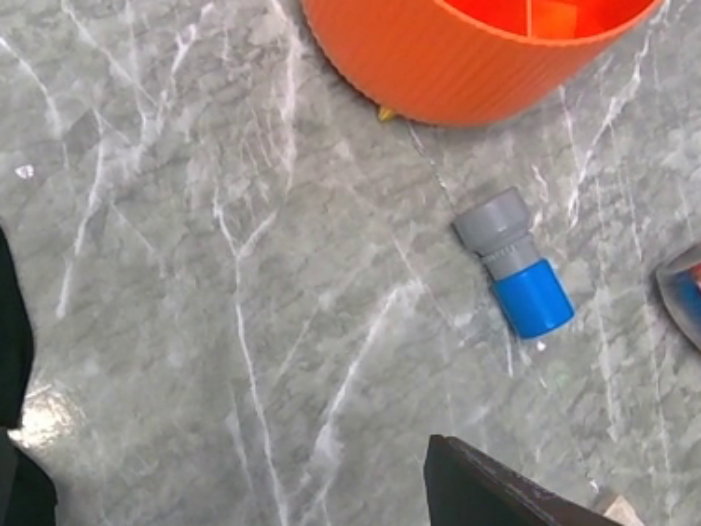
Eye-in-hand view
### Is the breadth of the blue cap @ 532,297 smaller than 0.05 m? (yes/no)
Yes.

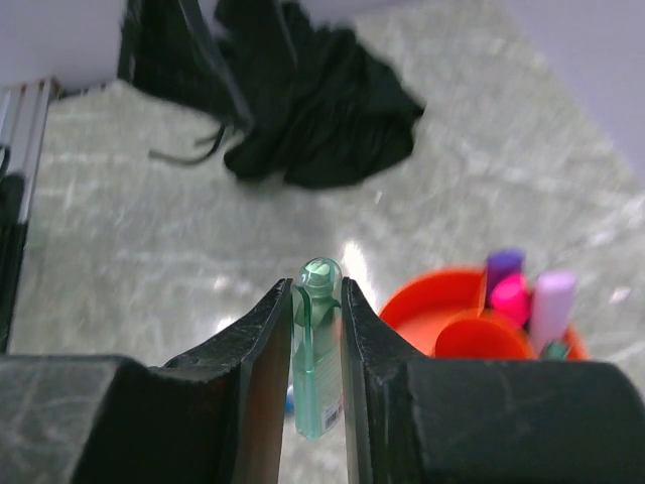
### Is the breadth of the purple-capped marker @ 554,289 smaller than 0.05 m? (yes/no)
Yes.

